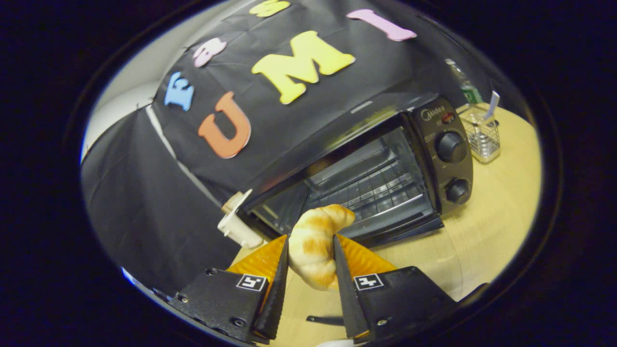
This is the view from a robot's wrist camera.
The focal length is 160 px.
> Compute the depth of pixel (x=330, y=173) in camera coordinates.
46.8 cm
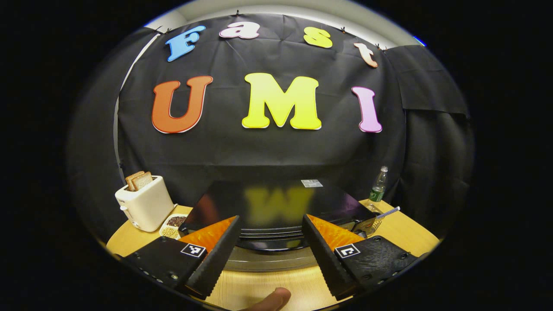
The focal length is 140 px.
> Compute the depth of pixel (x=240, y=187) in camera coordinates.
29.7 cm
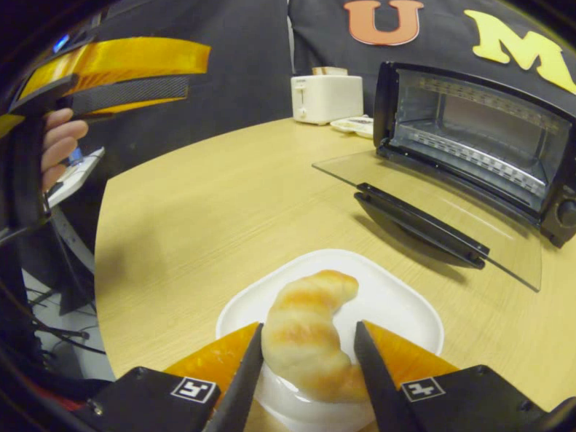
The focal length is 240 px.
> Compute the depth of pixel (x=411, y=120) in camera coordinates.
37.4 cm
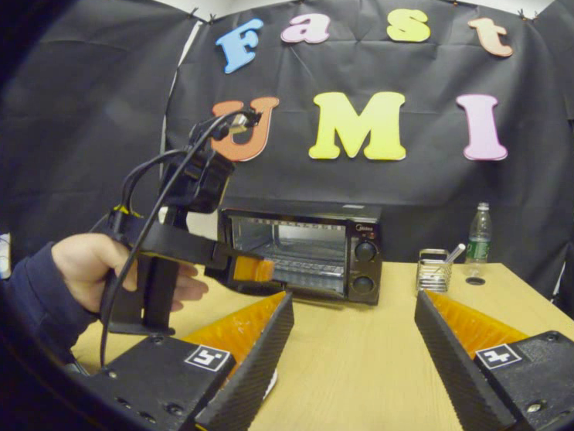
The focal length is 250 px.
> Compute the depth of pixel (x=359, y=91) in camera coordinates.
80.6 cm
